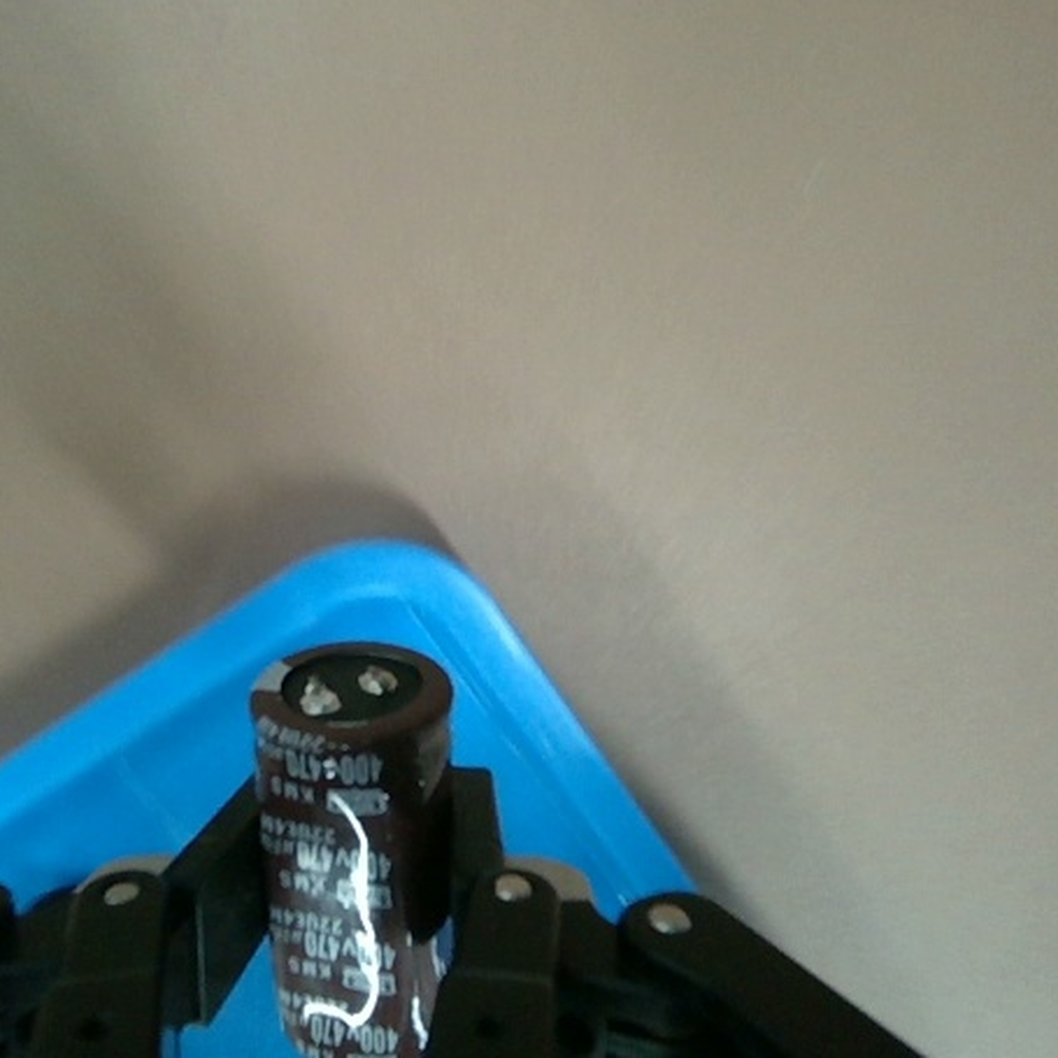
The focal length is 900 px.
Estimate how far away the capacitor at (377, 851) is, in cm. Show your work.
True size ≈ 2.6 cm
Edge pixels: (266, 851), (442, 851)
Size in the image = 442 − 266 = 176 px
Depth = focal length × true size / size in the image = 900 × 2.6 / 176 = 13.3 cm
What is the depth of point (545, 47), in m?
0.220
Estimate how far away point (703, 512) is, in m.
0.258
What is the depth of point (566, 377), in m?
0.244
